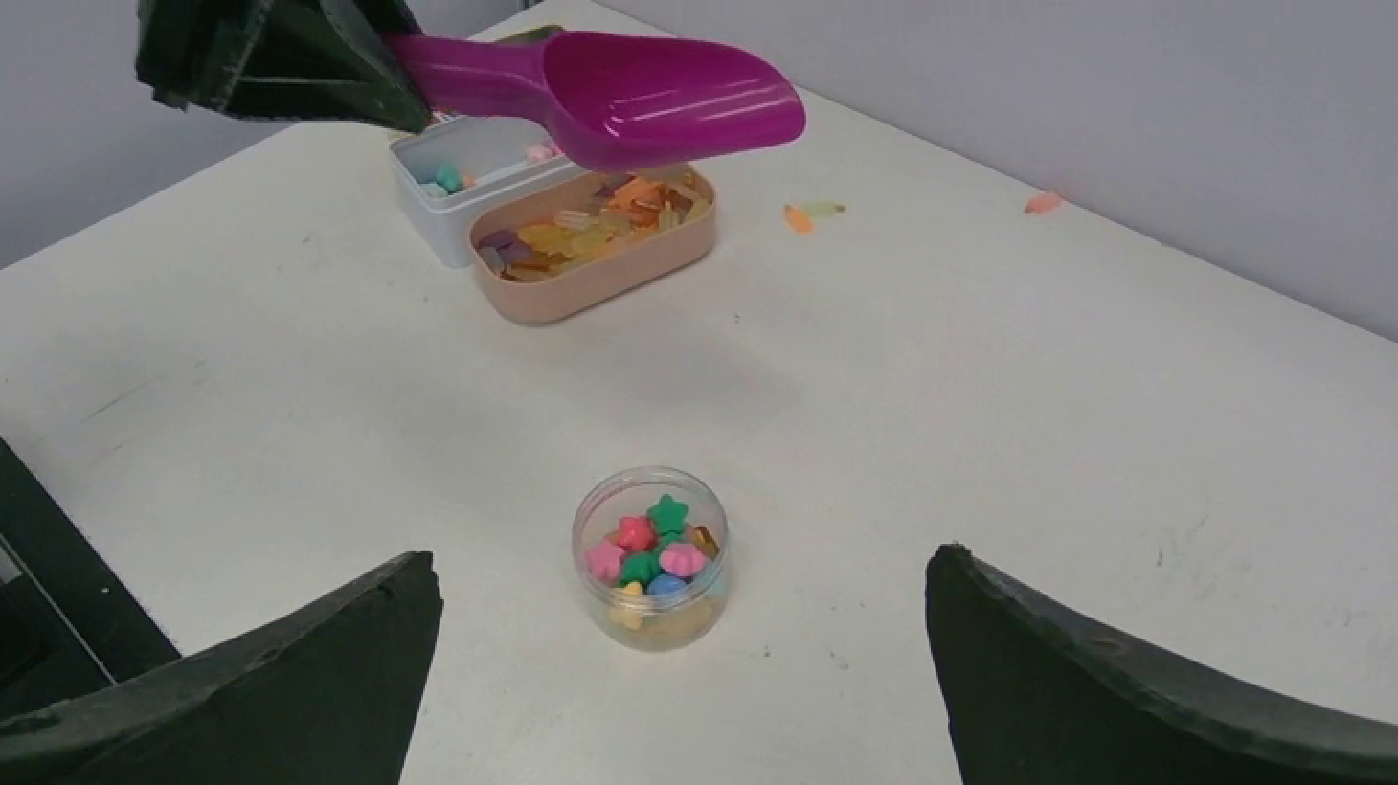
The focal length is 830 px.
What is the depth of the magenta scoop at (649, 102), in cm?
34.6
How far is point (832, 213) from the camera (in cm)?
68.5
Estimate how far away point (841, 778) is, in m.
0.411
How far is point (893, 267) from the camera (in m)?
0.644
